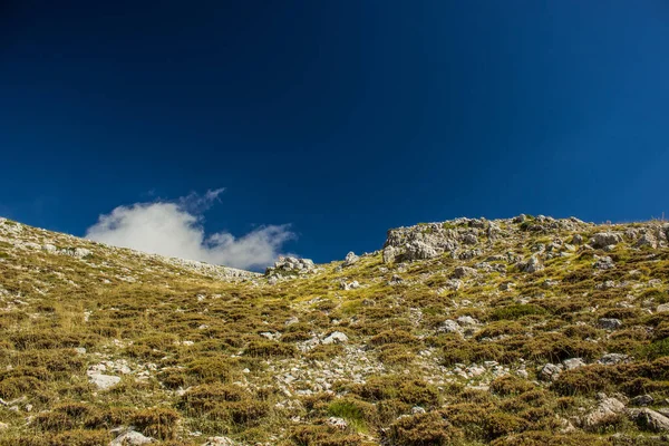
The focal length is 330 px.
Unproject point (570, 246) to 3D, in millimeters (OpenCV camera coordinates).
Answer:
(27249, 2770, 38688)

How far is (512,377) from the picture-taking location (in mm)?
12023

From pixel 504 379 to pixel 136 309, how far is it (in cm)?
2492

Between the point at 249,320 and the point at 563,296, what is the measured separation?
22.1m

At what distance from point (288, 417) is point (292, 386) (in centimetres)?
236

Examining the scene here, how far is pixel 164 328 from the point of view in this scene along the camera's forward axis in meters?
20.8

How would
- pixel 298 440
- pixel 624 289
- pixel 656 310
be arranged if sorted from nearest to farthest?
pixel 298 440
pixel 656 310
pixel 624 289

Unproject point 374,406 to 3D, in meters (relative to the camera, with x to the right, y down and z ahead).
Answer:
(1.26, 5.86, 10.70)

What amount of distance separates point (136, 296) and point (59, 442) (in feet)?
83.3

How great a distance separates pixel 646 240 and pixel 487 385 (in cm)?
3108

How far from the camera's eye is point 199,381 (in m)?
12.7

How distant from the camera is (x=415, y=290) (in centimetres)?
3319

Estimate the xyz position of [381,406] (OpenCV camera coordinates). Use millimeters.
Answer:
(1517, 5872, 10719)

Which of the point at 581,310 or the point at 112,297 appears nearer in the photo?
the point at 581,310

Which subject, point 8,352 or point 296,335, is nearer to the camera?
point 8,352

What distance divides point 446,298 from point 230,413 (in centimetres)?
2219

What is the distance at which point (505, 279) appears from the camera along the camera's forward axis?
32.2m

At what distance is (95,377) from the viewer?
12.0 meters

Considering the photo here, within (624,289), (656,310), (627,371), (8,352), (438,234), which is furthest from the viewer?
(438,234)

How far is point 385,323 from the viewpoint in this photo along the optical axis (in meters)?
21.8

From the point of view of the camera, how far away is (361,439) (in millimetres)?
8891

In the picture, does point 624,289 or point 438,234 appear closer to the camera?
point 624,289

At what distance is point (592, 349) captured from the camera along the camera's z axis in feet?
42.5
